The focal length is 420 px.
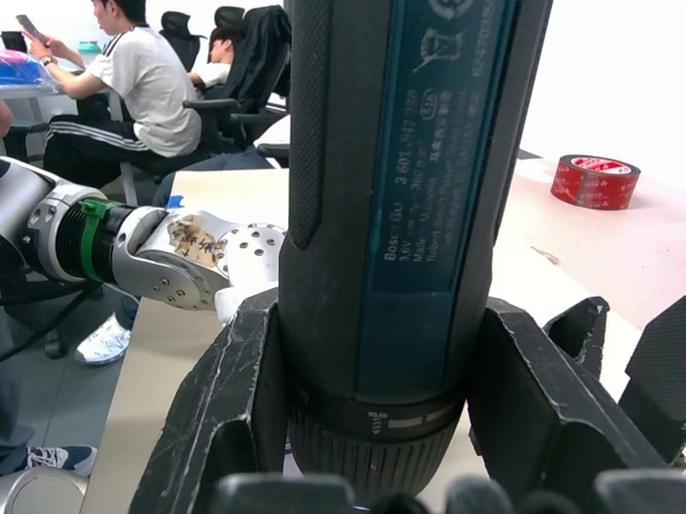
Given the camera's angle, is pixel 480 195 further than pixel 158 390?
No

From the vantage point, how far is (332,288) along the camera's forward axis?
0.06 metres

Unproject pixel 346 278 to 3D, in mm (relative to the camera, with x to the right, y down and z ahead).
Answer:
(0, 4, 63)

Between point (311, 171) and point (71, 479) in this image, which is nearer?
point (311, 171)

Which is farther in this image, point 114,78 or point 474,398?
point 114,78

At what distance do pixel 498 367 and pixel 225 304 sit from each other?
14.3 centimetres

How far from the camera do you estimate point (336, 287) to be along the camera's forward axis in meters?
0.06

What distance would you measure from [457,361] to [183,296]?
0.23 meters

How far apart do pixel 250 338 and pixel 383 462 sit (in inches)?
1.33

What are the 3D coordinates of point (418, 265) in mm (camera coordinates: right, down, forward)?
(11, 2, 61)

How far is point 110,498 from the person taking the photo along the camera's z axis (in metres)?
0.20

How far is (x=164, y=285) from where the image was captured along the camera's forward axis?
10.32 inches

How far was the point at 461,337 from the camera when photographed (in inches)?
2.76

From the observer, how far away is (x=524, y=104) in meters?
0.06

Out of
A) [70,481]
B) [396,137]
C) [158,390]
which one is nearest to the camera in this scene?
[396,137]

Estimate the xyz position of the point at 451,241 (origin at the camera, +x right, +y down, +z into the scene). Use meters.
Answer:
(0.015, -0.002, 0.061)

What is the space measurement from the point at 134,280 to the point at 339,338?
0.24 m

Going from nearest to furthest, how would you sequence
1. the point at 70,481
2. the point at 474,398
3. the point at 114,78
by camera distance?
the point at 474,398 < the point at 70,481 < the point at 114,78

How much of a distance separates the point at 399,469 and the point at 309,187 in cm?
5.5

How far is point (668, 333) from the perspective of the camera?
0.14 metres

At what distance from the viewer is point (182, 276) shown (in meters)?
0.26

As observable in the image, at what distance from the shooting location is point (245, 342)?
68mm

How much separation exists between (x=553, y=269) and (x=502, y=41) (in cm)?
40.0
